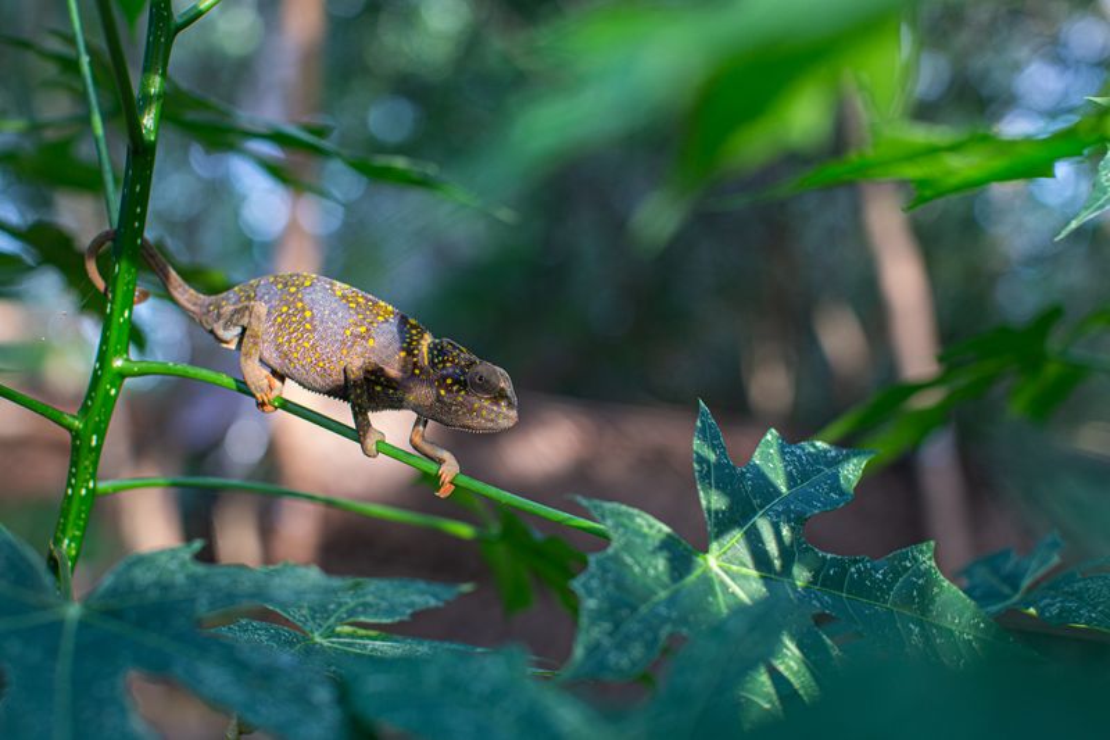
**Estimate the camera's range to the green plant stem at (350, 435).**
43.7 centimeters

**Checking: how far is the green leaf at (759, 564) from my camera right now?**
39.7 centimeters

